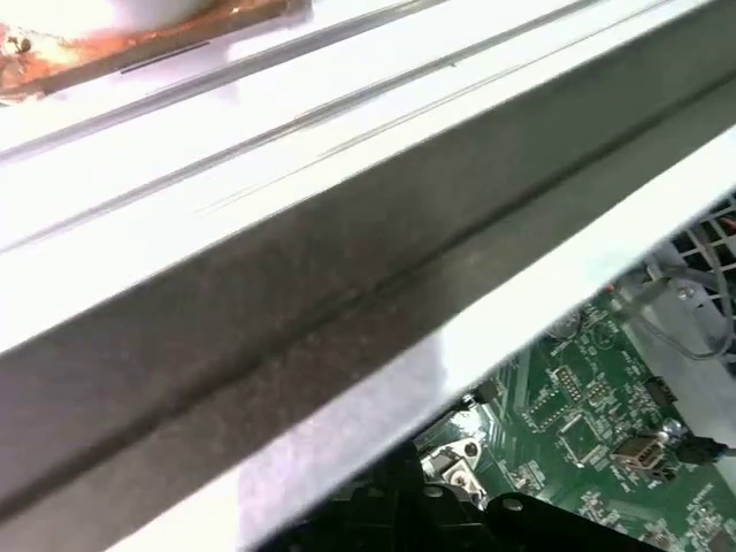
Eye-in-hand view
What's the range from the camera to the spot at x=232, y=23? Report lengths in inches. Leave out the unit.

9

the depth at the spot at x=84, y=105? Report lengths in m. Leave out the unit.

0.20

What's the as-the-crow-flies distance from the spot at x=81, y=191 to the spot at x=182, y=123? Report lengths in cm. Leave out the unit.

5

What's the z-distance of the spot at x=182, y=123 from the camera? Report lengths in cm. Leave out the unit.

21

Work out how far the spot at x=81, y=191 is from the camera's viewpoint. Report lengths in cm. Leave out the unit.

20

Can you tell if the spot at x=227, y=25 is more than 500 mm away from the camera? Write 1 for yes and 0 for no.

0

